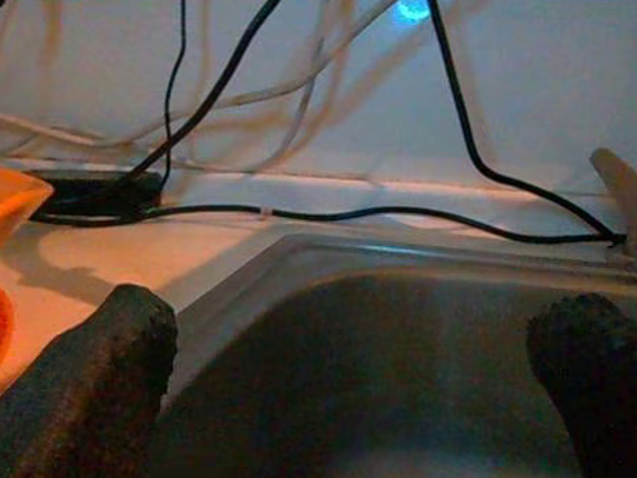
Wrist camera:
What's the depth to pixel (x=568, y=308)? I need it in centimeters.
Roughly 9.3 centimeters from the viewpoint.
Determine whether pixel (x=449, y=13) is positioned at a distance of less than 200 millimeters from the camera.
nope
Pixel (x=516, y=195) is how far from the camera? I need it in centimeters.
About 43.6 centimeters.
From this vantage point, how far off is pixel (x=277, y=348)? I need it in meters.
Looks like 0.336 meters.
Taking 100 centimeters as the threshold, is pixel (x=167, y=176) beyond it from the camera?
nope
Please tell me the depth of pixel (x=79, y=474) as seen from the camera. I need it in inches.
It's 2.6 inches away.
